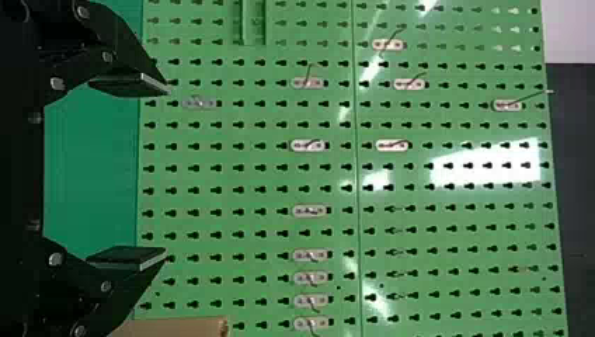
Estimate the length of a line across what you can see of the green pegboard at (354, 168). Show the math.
Physical span: about 109.8 cm
Opposite edges: (141, 168), (552, 168)
Span in the image = 552 - 141 = 411 px
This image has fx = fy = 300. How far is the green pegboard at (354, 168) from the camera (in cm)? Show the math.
Distance from the camera = focal length * physical span / span in the image = 300 * 109.8 / 411 = 80.1 cm
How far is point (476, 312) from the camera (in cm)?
79.1
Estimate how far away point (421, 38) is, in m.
0.832
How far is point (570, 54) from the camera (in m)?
0.979
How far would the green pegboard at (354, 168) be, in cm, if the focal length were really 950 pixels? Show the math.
Distance from the camera = focal length * physical span / span in the image = 950 * 109.8 / 411 = 253.8 cm
